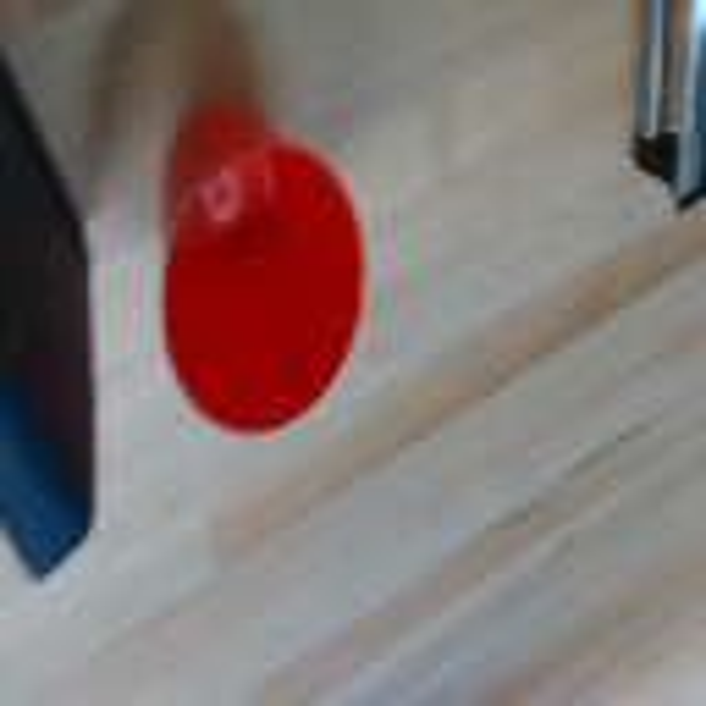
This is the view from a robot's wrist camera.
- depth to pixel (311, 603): 15.8 inches
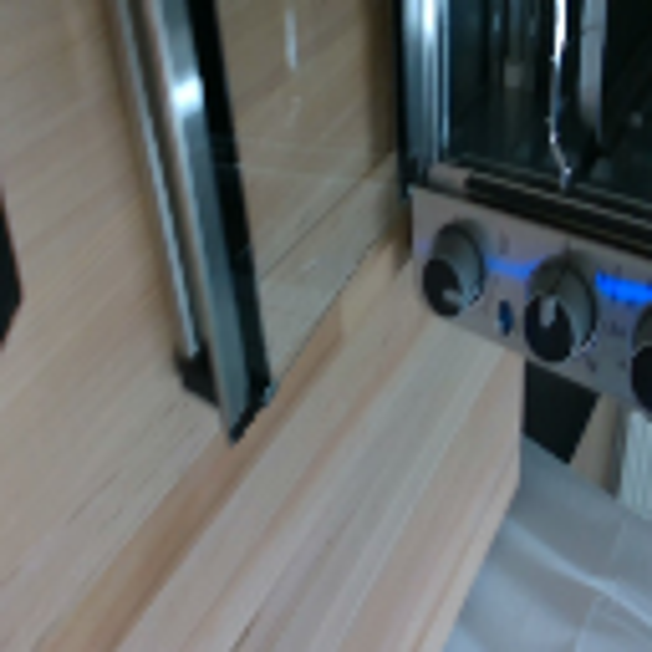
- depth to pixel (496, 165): 14.6 inches
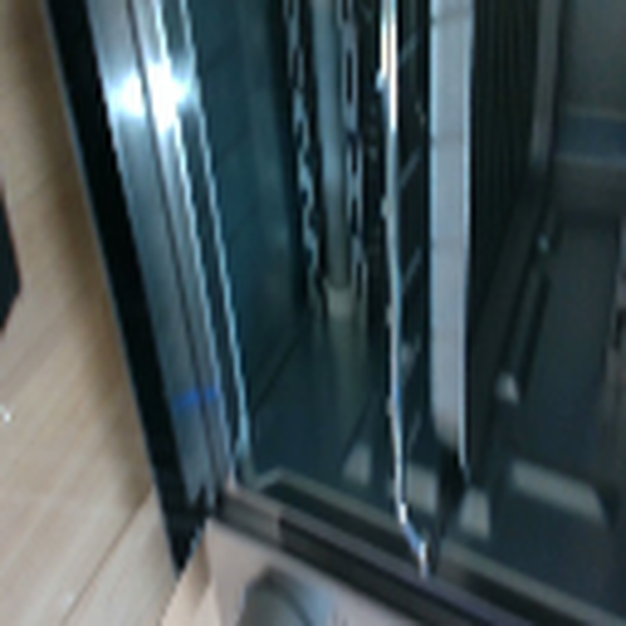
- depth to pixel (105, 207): 7.0 inches
